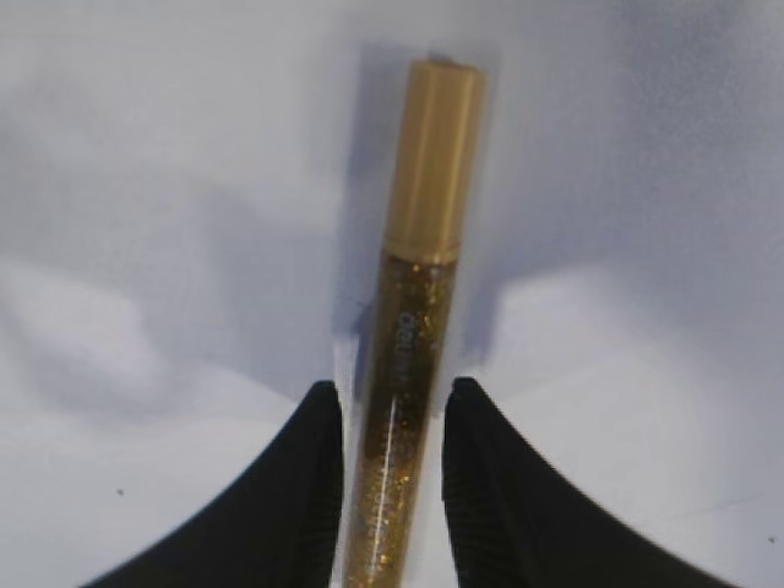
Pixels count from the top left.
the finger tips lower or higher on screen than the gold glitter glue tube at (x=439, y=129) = lower
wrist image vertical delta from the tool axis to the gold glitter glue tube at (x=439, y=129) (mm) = 53 up
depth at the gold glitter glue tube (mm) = 100
